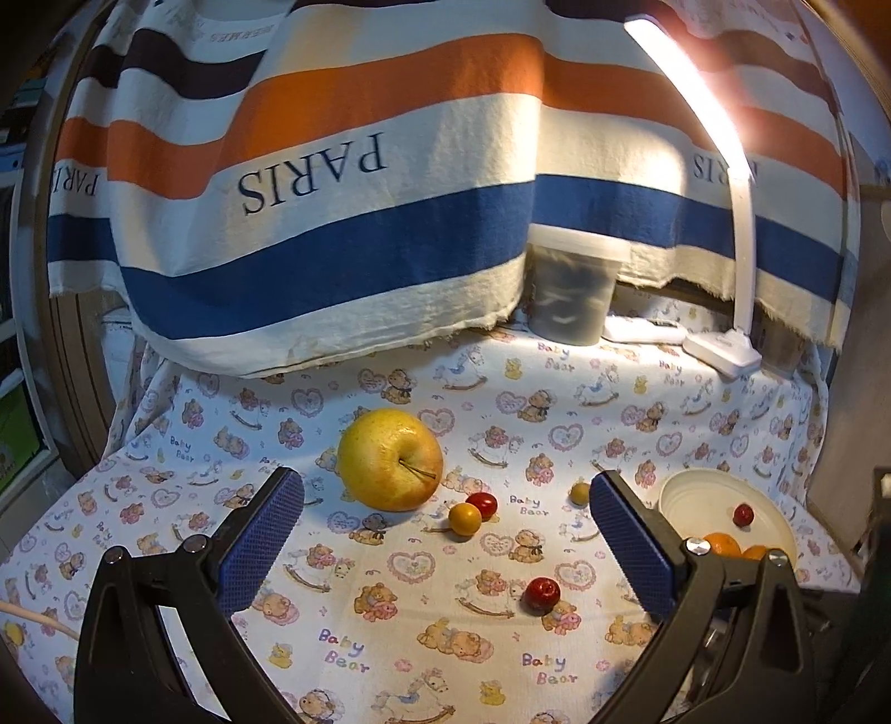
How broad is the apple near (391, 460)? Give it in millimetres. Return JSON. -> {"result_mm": 89}
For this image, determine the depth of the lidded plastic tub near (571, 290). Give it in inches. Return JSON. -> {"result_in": 11.5}
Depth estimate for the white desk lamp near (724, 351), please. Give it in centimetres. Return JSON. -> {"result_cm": 29.0}
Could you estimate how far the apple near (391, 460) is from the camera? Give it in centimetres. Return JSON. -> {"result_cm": 25.9}
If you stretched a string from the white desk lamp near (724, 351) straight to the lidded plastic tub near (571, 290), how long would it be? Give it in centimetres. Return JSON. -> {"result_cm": 20.7}
